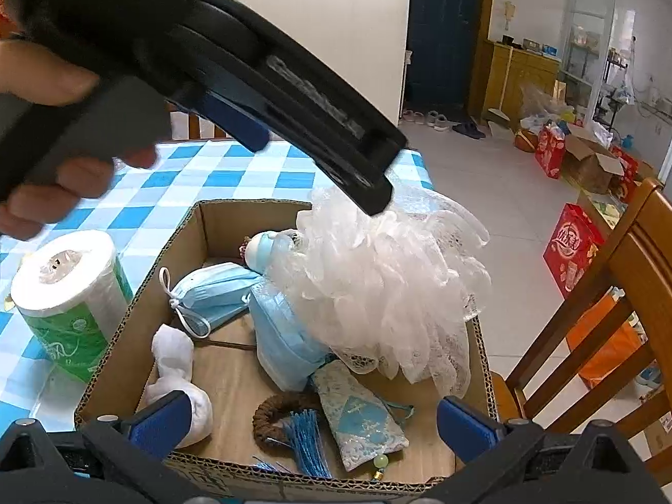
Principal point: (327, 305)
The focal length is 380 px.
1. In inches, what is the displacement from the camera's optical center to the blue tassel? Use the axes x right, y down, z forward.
(-0.2, 3.5, 9.4)
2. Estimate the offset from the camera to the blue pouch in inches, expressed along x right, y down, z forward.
(1.1, 2.8, 9.5)
